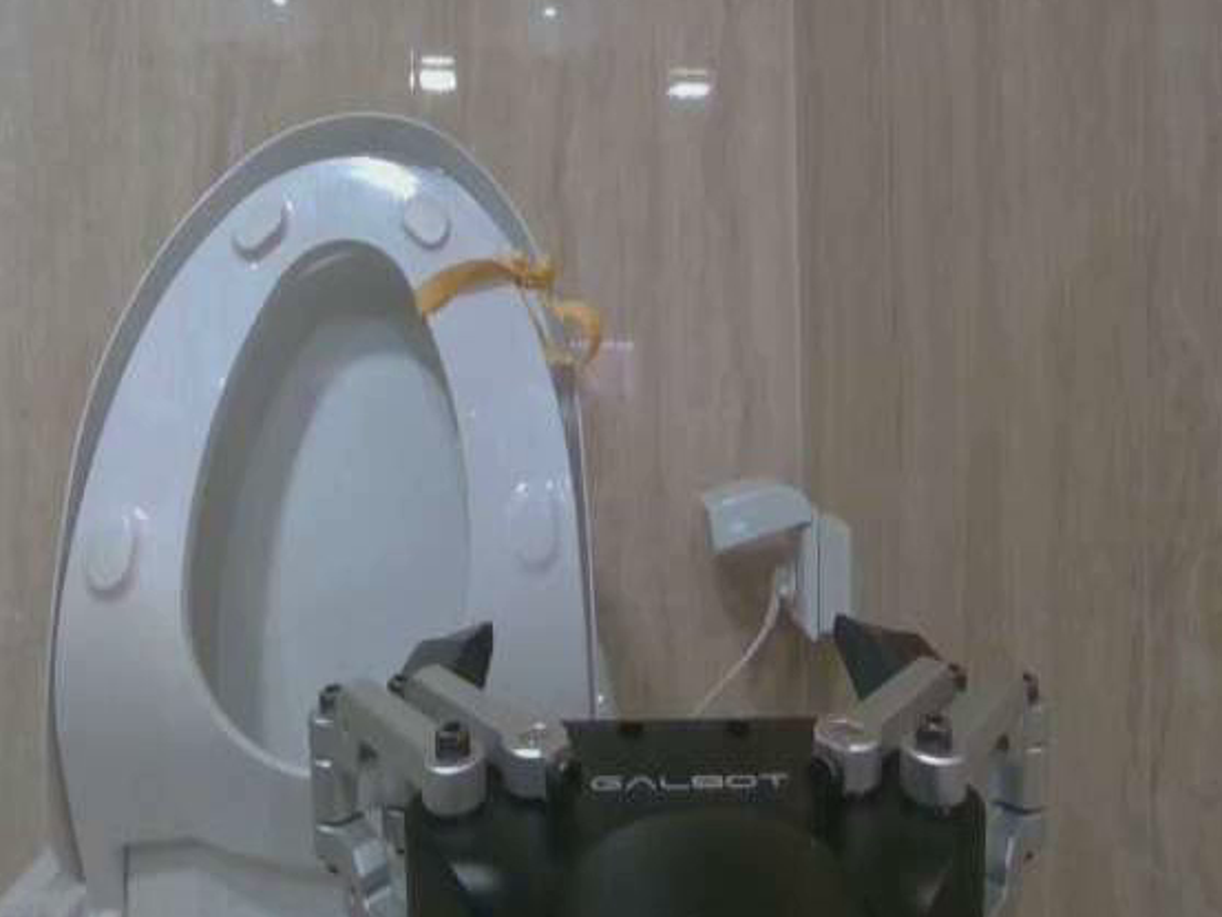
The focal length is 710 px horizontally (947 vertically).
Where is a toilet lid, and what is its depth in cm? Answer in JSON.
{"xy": [321, 478], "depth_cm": 57.8}
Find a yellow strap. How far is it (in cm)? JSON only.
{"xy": [473, 275], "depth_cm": 54.8}
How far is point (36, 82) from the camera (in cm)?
78.4
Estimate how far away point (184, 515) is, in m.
0.494
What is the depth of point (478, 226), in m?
0.568
